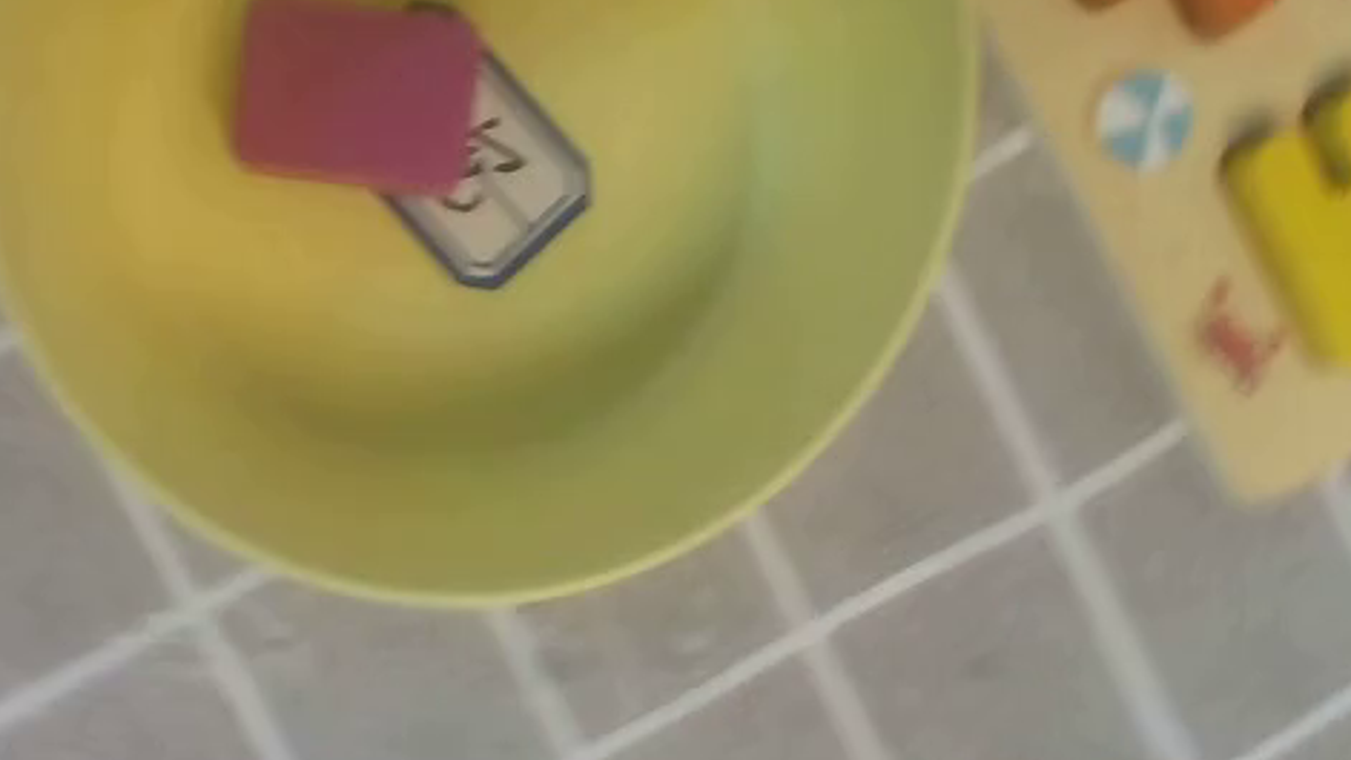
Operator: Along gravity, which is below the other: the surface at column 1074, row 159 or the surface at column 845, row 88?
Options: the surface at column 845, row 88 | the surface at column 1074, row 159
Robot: the surface at column 1074, row 159
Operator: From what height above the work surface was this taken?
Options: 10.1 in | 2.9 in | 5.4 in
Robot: 10.1 in
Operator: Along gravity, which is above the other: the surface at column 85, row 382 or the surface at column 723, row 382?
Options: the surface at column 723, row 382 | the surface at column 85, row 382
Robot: the surface at column 85, row 382
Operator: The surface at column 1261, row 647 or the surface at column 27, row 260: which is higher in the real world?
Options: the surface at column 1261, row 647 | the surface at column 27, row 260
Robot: the surface at column 27, row 260
